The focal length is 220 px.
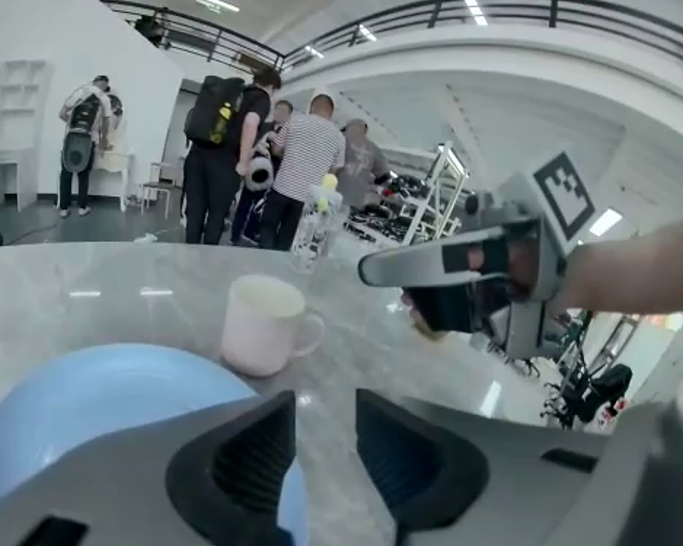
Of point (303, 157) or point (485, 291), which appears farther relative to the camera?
point (303, 157)

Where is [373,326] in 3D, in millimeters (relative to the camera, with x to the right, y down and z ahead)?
(66, 110, 439)

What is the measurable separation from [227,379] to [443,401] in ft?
1.04

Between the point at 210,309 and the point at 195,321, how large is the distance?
0.115ft

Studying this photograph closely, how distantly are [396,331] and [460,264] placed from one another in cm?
35.2

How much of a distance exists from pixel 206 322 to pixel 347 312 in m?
0.27

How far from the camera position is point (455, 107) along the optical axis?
217.2 cm

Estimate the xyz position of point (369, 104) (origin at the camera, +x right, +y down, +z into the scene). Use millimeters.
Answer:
(506, -2890, 3253)

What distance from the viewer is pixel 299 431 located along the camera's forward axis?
0.19 metres

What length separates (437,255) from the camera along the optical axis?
140 mm

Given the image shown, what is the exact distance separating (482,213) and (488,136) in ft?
11.83

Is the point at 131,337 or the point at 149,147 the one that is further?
the point at 149,147

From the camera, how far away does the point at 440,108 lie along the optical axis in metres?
2.26

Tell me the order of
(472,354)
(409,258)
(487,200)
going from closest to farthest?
(409,258) < (487,200) < (472,354)

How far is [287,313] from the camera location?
0.21 meters

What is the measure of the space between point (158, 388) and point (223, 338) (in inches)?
3.44

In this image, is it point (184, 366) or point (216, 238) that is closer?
point (184, 366)

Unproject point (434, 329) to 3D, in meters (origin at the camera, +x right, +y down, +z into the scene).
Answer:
(0.089, 0.053, 0.196)

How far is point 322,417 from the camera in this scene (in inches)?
8.38

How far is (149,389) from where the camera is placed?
151 mm

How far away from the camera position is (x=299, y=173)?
5.155 feet

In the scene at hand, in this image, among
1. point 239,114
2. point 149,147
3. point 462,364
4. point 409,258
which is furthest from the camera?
point 149,147

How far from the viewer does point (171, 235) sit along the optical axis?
6.647 feet
